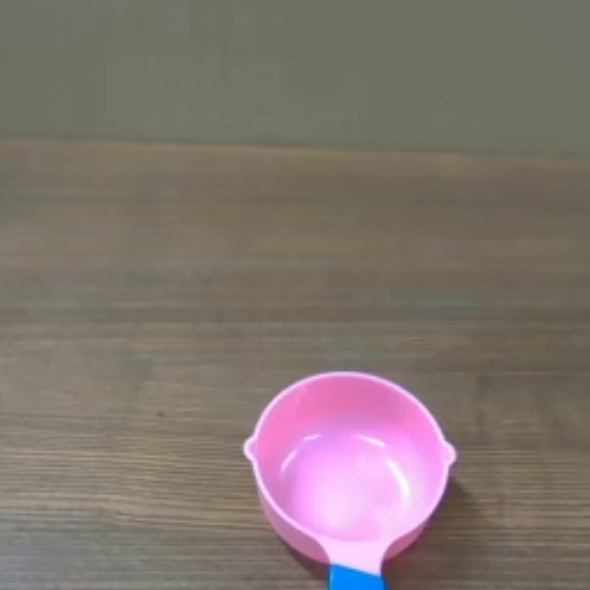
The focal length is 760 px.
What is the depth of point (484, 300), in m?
0.438
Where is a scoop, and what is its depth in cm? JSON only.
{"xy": [351, 456], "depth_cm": 32.0}
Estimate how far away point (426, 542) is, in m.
0.292
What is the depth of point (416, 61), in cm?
58.8
